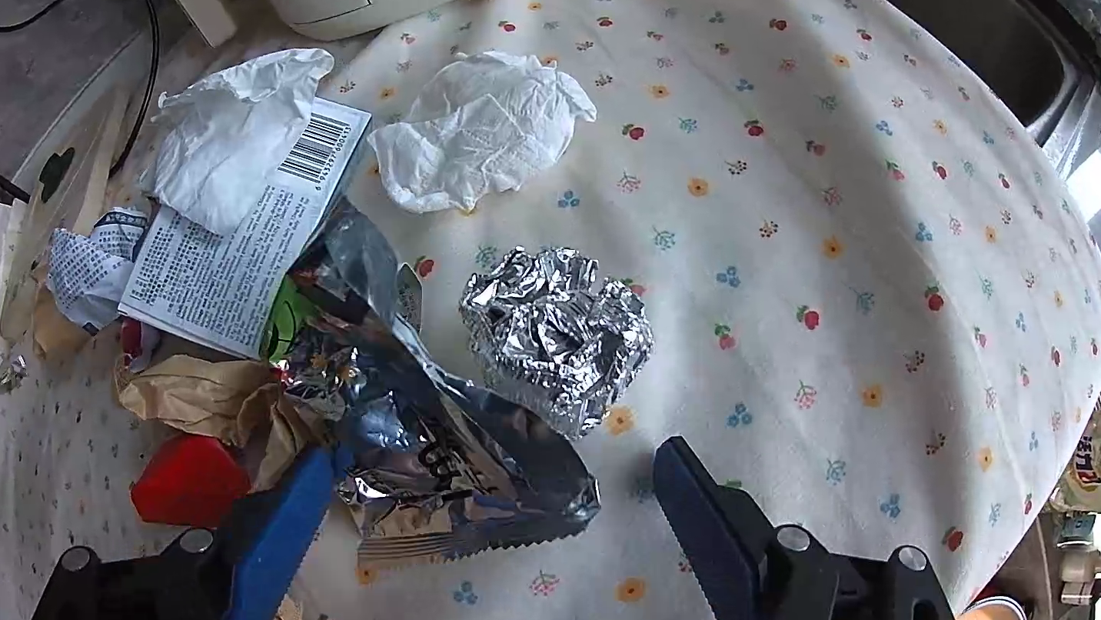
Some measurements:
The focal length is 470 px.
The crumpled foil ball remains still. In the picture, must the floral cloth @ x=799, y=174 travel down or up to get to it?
down
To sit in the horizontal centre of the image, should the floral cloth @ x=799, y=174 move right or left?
left
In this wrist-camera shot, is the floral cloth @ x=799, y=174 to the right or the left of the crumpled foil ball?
right
